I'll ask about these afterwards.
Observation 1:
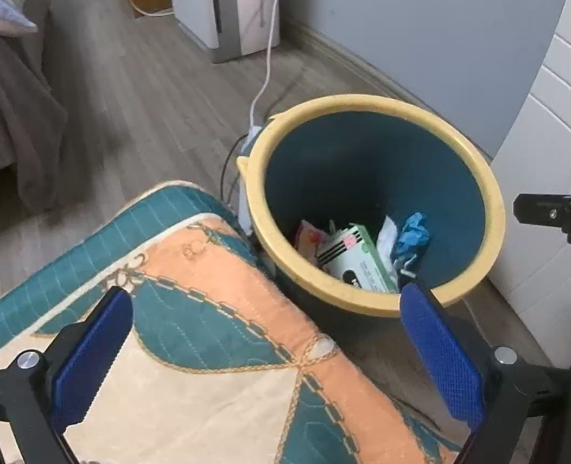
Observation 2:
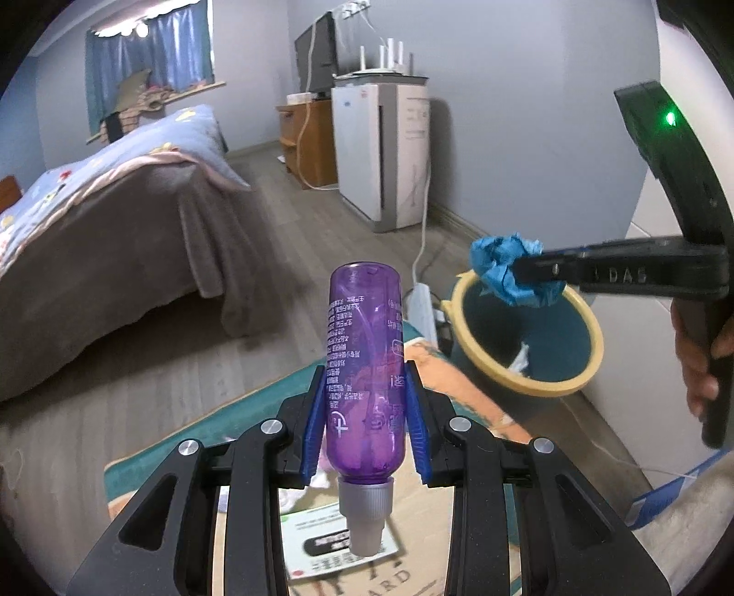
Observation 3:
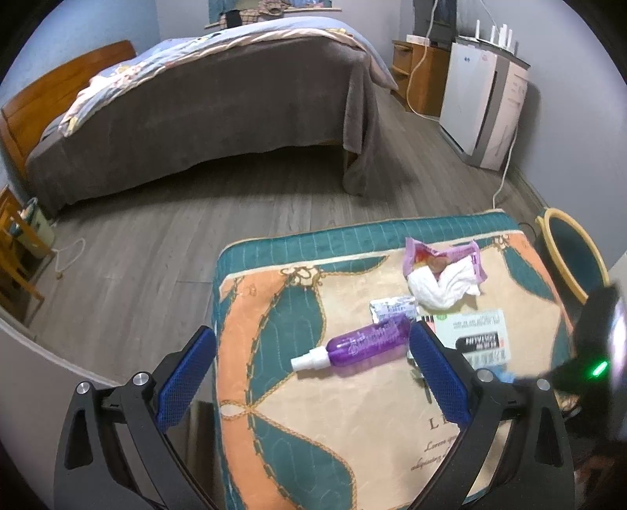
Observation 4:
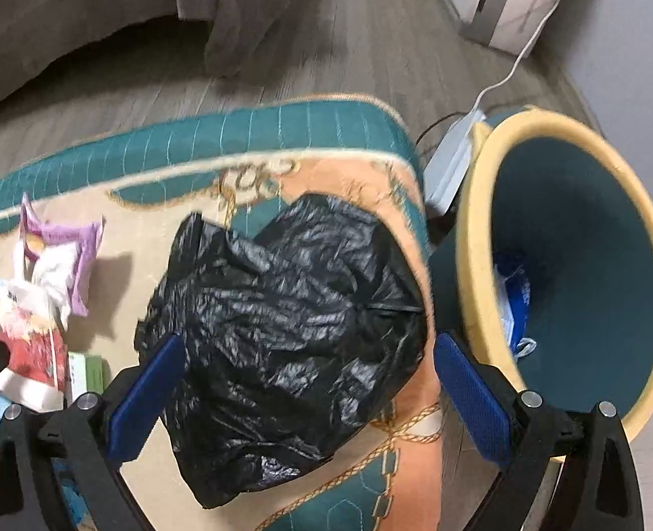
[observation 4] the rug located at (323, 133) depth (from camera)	7 inches
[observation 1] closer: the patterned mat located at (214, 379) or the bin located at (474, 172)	the patterned mat
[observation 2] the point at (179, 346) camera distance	27 inches
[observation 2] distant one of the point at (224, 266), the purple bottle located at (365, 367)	the point at (224, 266)
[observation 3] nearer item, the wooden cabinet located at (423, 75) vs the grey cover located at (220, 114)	the grey cover
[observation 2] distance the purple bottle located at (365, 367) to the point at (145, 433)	28 inches
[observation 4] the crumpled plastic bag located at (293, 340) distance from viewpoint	5 inches
